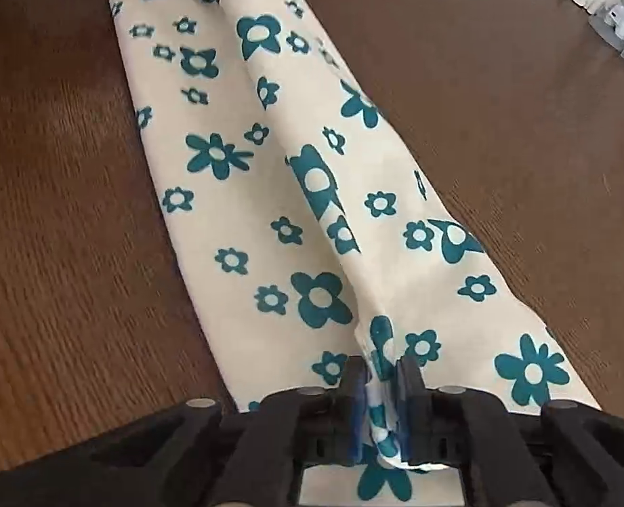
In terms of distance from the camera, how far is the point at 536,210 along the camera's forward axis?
0.29 metres

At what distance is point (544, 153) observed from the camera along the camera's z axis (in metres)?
0.33

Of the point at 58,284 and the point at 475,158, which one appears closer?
the point at 58,284

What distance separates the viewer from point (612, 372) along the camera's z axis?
23.6 centimetres

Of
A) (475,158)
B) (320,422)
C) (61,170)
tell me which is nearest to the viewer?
(320,422)

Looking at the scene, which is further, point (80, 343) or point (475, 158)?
point (475, 158)

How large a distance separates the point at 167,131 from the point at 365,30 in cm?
18.6

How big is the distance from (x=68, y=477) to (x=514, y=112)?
36.3cm

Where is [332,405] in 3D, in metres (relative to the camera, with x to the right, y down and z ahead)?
(0.004, 0.032, 0.103)

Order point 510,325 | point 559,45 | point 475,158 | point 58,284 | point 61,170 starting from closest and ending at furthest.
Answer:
point 510,325 → point 58,284 → point 61,170 → point 475,158 → point 559,45

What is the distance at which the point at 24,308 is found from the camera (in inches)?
6.65

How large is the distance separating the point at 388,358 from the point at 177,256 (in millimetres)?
96

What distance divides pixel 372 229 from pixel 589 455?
0.394 ft

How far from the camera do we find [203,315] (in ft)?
0.60

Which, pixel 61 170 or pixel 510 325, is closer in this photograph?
pixel 510 325

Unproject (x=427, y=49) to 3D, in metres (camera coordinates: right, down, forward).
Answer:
(0.083, -0.154, 0.352)

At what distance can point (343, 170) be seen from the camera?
0.18 m

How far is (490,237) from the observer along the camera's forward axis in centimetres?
26.0

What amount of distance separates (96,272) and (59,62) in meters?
0.13

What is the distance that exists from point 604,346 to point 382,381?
0.17 m

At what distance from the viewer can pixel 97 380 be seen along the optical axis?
0.542 feet

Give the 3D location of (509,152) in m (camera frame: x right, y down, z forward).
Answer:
(0.129, -0.067, 0.312)

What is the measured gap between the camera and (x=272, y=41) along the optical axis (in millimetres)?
227
